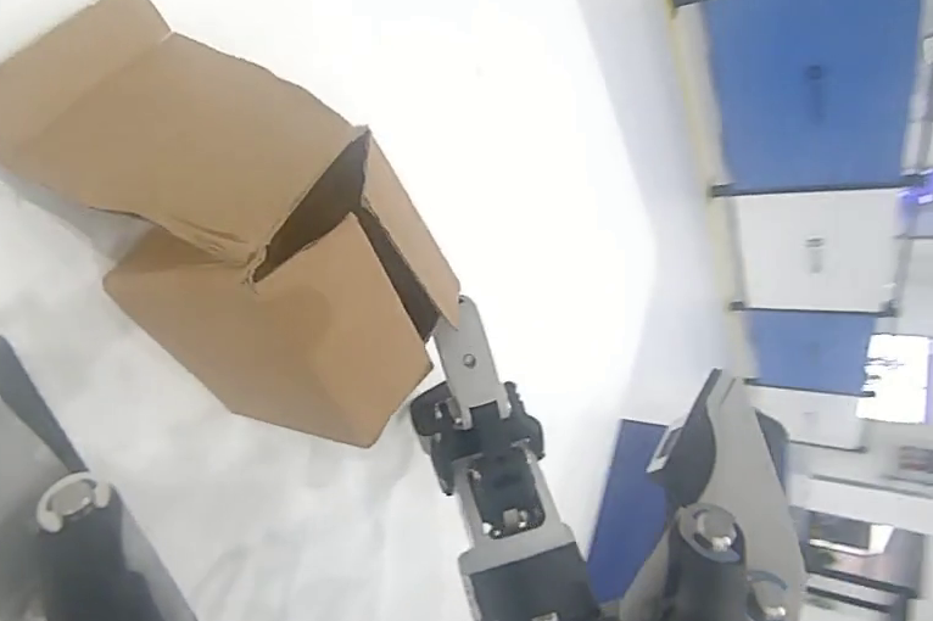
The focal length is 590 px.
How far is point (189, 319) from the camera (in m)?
0.19
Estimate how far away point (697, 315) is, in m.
3.92
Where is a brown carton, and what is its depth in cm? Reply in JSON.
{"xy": [291, 273], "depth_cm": 16.6}
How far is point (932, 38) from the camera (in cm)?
248.1
